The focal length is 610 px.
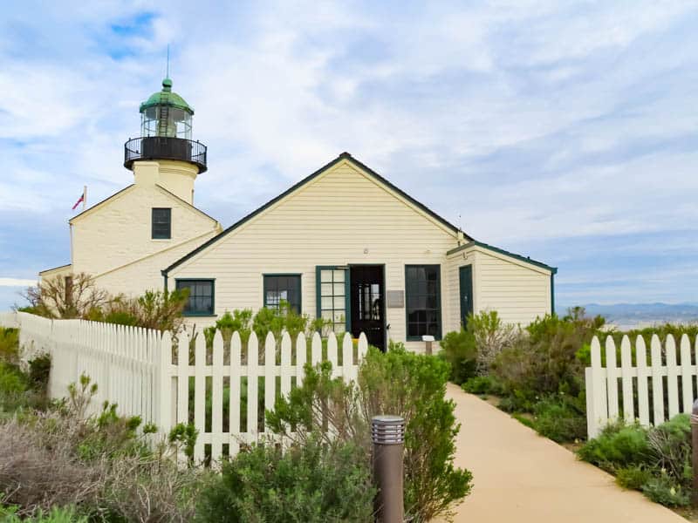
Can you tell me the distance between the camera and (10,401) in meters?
7.99

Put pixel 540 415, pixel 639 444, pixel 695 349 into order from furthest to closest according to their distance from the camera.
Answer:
pixel 540 415 → pixel 695 349 → pixel 639 444

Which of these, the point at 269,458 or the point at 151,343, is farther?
the point at 151,343

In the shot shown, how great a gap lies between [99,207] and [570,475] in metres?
20.2

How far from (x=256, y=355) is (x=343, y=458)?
95.2 inches

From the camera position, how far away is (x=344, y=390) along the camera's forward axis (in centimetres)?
416

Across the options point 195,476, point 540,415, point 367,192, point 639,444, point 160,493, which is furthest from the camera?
point 367,192

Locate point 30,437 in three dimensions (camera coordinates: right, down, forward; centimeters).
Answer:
(-263, 145, 501)

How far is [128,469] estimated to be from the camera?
4.52m

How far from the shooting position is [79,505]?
4.12 metres

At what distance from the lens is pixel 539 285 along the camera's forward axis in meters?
14.7

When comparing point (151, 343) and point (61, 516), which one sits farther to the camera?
point (151, 343)

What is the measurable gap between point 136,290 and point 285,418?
16.8 m

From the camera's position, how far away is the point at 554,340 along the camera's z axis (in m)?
8.77

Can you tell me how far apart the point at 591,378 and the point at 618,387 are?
63cm

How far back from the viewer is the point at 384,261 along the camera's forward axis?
1560 centimetres

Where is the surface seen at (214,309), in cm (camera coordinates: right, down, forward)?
(-330, 118, 1488)

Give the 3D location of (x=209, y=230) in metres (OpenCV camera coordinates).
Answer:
(-5.20, -1.16, 22.73)

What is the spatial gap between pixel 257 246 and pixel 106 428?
977cm

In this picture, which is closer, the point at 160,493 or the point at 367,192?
the point at 160,493

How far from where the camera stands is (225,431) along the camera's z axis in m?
6.01

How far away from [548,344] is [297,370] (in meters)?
4.68

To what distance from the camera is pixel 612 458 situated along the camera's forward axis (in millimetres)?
5918
